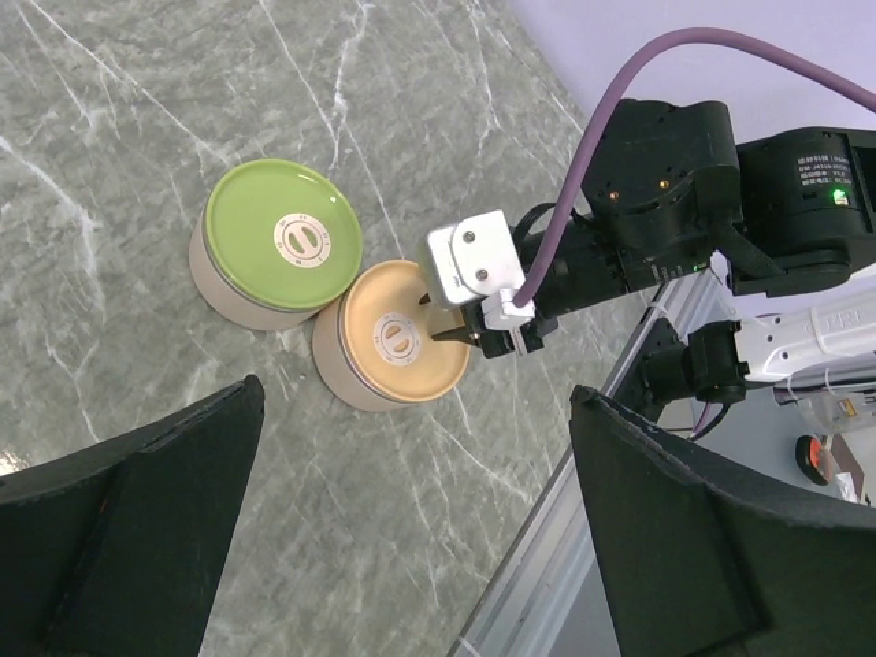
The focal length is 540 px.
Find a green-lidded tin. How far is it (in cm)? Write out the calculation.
Position in the image: (285, 234)
Edges: (242, 324), (312, 171)
Apparent span = √((312 − 242)² + (324 − 171)²) = 168 px
Physical span ≈ 12.7 cm
Depth = focal length × physical span ÷ apparent span = 540 × 12.7 ÷ 168 = 40.8 cm
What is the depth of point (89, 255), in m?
0.374
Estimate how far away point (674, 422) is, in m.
0.690
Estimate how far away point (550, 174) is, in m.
0.696
